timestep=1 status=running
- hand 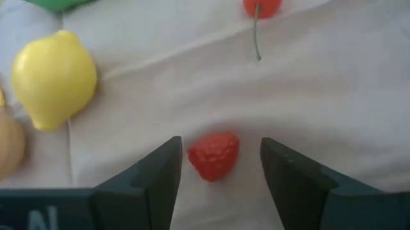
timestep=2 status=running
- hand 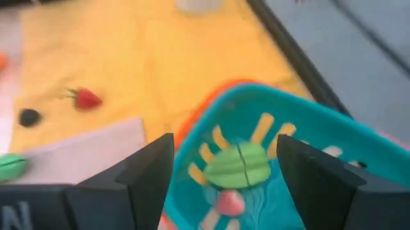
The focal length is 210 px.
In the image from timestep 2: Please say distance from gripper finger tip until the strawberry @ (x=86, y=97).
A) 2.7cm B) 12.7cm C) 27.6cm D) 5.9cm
C
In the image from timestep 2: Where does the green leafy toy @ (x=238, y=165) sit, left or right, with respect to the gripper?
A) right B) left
A
